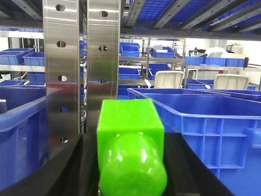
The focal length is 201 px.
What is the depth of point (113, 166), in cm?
8.1
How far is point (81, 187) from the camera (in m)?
0.08
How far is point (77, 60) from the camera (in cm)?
26.6
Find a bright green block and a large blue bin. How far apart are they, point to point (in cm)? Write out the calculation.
Bright green block: pixel (129, 135), depth: about 8.9 cm
Large blue bin: pixel (203, 122), depth: about 27.6 cm
Difference in the image plane: about 10.8 cm
Depth difference = 27.6 - 8.9 = 18.7 cm
Total distance = sqrt(difference in the image plane^2 + depth difference^2) = sqrt(10.8^2 + 18.7^2) = 21.6 cm
